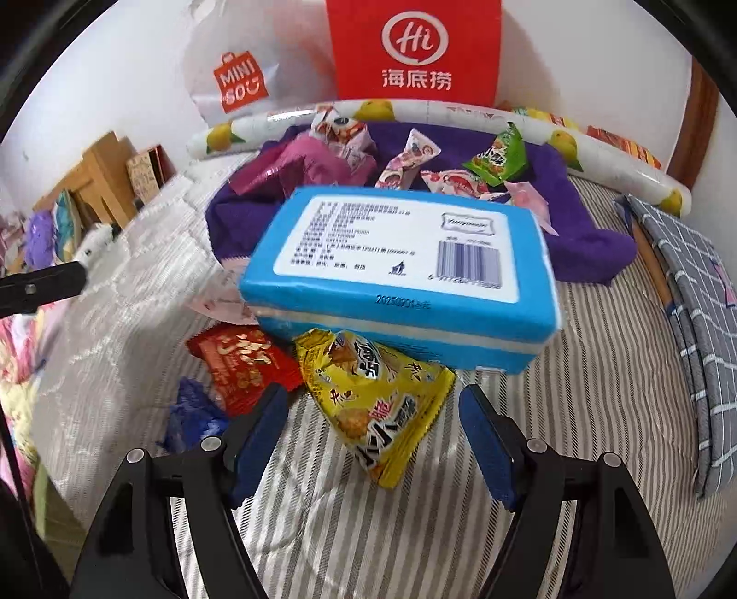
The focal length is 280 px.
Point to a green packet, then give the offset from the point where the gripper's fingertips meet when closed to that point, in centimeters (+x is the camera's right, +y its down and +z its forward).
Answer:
(500, 159), offset (12.9, -19.5, 11.2)

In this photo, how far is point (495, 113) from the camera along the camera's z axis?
0.267 m

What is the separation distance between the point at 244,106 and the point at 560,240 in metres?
0.446

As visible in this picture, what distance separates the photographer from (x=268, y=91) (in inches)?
11.59

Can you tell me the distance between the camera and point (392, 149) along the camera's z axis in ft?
1.010

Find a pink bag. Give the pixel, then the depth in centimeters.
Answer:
(300, 166), 20.5 centimeters

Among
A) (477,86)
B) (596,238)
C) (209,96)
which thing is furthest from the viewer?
(209,96)

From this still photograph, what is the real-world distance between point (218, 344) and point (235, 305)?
3.1 cm

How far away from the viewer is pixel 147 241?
261 mm

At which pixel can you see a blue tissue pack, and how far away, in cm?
(401, 272), 12.2 cm

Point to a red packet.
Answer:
(240, 364)

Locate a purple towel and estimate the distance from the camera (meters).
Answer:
(585,240), 0.167 meters

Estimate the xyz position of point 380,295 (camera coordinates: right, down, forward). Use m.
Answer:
(0.002, -0.007, 0.118)

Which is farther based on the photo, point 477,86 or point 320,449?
point 477,86

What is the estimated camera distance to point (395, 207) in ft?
0.486

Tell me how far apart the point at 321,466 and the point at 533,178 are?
0.342m

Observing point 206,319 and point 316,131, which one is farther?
point 316,131

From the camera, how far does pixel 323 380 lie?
0.372 ft

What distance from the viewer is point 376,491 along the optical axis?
121 millimetres

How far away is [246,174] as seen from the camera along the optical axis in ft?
0.686

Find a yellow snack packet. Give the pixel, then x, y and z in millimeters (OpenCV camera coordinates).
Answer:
[373, 406], at (0, 38, 112)

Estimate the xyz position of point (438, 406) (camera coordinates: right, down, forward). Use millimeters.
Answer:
(33, 48, 139)

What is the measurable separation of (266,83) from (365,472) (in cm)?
46.0
